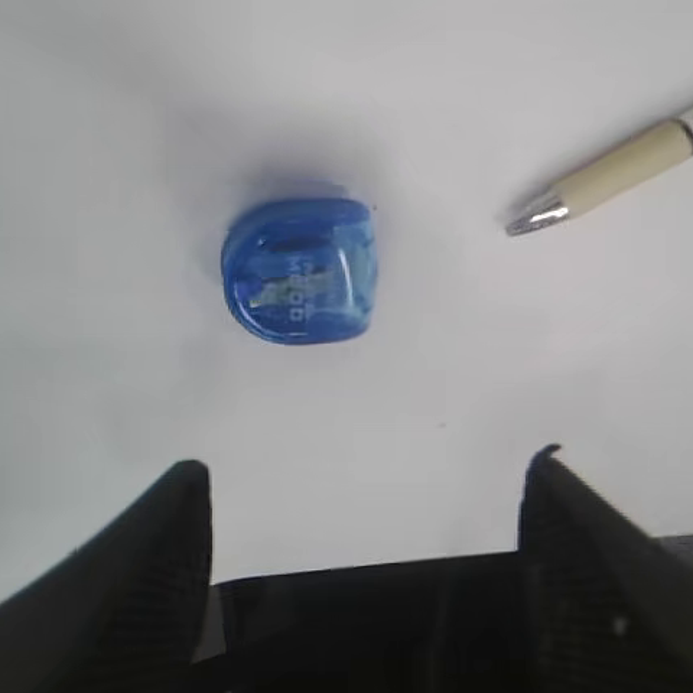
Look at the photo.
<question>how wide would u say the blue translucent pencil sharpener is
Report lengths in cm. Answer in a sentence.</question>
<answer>My estimate is 3.8 centimeters.</answer>
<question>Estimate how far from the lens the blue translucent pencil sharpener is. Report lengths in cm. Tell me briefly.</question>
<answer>Depth: 17.2 centimeters.</answer>
